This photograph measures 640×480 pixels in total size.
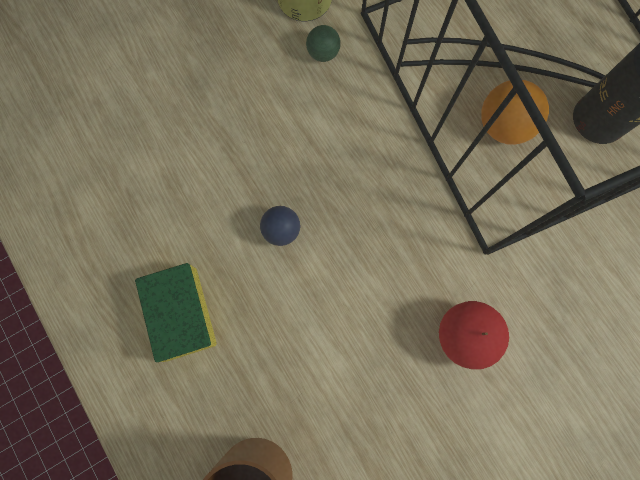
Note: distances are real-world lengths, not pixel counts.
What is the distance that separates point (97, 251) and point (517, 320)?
0.459 m

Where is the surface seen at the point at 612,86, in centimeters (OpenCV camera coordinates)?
(29.0, -15.2, 50.5)

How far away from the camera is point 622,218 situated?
564 mm

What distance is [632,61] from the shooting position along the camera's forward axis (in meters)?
0.472

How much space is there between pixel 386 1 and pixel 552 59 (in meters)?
0.220

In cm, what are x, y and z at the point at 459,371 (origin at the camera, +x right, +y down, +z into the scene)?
(14.5, 13.7, 53.0)

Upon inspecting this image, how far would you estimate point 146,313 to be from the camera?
1.664ft

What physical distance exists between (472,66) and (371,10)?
9.61 inches

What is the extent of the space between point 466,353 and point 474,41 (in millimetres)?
367

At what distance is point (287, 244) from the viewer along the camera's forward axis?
1.765 feet

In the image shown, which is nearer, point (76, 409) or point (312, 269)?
point (312, 269)

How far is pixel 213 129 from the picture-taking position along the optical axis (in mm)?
586

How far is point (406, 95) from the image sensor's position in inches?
23.08

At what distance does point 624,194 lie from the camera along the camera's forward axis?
0.570 meters

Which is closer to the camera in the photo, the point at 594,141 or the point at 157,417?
the point at 157,417

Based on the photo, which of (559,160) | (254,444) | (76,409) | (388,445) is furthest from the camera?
(76,409)

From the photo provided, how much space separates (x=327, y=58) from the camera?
58.3cm

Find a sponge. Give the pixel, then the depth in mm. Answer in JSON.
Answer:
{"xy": [175, 312], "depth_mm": 507}
